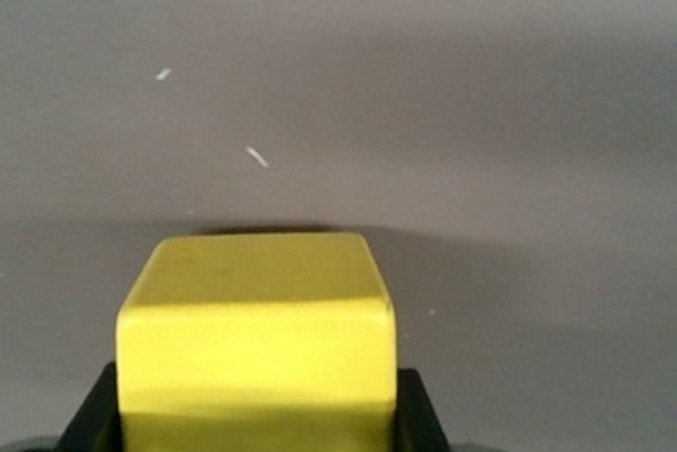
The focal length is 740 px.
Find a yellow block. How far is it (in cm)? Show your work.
Location: (256, 336)
Edge pixels: (118, 399), (394, 390)
Size in pixels = sqrt((394 - 118)^2 + (399 - 390)^2) = 276 px
Physical size: about 5.0 cm
Distance = focal length * physical size / size in pixels = 740 * 5.0 / 276 = 13.4 cm
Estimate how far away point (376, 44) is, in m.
0.17
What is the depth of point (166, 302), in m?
0.14
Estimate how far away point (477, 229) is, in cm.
18.7
